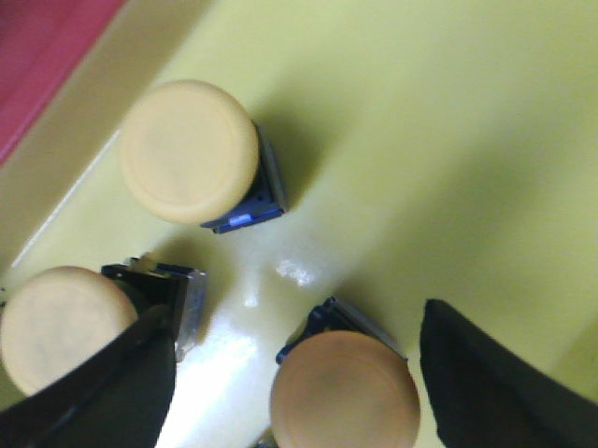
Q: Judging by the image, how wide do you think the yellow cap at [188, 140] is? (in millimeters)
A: 37
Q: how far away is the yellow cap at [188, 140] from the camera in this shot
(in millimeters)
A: 123
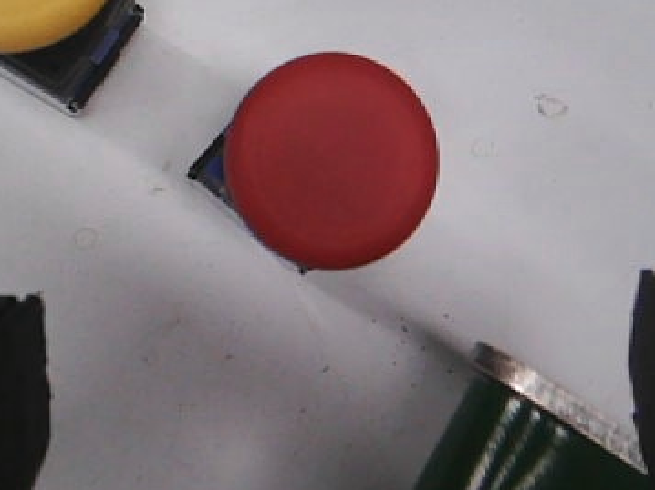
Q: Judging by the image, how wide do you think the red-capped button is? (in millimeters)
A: 38
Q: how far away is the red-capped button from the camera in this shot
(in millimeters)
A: 156
